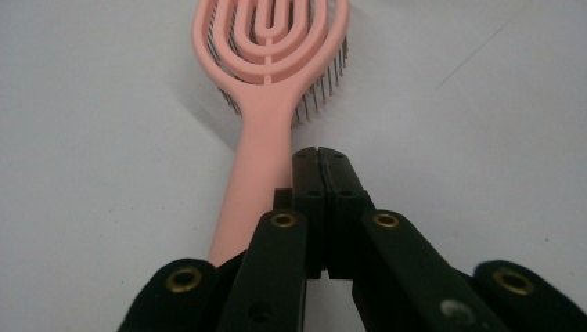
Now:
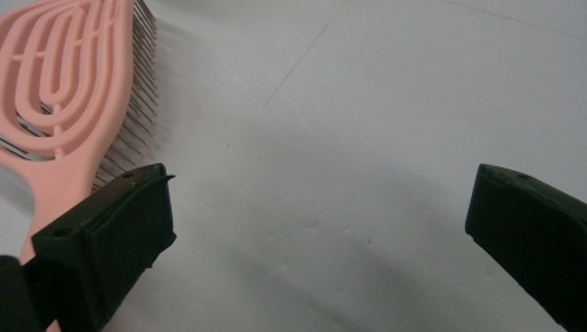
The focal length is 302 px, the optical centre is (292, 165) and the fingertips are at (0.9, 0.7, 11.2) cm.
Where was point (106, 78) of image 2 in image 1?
[324, 22]
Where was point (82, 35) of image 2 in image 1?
out of view
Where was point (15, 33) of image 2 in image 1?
out of view
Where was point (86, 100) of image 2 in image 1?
[300, 38]
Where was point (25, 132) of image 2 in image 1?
[239, 56]
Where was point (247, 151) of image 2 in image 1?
[418, 123]
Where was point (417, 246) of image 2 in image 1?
out of view
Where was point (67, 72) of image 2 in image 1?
[282, 12]
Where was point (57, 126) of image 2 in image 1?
[268, 57]
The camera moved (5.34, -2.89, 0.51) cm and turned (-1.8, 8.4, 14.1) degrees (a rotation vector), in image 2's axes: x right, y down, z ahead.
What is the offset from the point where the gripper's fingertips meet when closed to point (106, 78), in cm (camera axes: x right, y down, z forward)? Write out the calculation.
In image 1: (324, 22)
Lens distortion: small
Corrected for the turn = (324, 22) rotated by (1.8, -8.4, -14.1) degrees = (243, 12)
Shift in x = 243 - 106 = 137 px
Pixels from centre = 243 - 292 = -49 px
Depth = (focal length * move right - pixels from centre * move ahead) / shift = (302 * 5.34 - (-49) * 0.51) / 137 = (1612.68 - (-24.99)) / 137 = 1637.67 / 137 = 12.0 cm
Right of the camera = (x - centre x) * depth / focal length = (106 - 292) * 12.0 / 302 = -7.4 cm
Down from the camera = (y - centre y) * depth / focal length = (78 - 165) * 12.0 / 302 = -3.5 cm
Offset = (right, down, depth) - fingertips = (-7.4, -3.5, 12.0) - (0.9, 0.7, 11.2) = (-8.3, -4.2, 0.8) cm
Between the fingers? no
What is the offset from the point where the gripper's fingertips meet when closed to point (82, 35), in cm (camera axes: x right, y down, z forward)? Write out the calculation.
In image 1: out of view, so can't triangulate
Estimated depth ≈ 13.8 cm
Right of the camera = (x - centre x) * depth / focal length = (82 - 292) * 13.8 / 302 = -9.6 cm
Down from the camera = (y - centre y) * depth / focal length = (35 - 165) * 13.8 / 302 = -5.9 cm
Offset = (right, down, depth) - fingertips = (-9.6, -5.9, 13.8) - (0.9, 0.7, 11.2) = (-10.5, -6.6, 2.6) cm
Between the fingers? no
